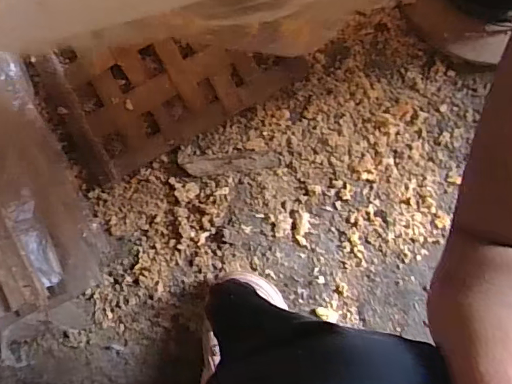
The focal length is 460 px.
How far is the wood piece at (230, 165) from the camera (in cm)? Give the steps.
Edge pixels: (182, 168), (280, 158)
Physical size: about 13.6 cm
Size in the image = sqrt((280 - 182)^2 + (168 - 158)^2) = 99 px
Depth = focal length * physical size / size in the image = 460 * 13.6 / 99 = 63.2 cm
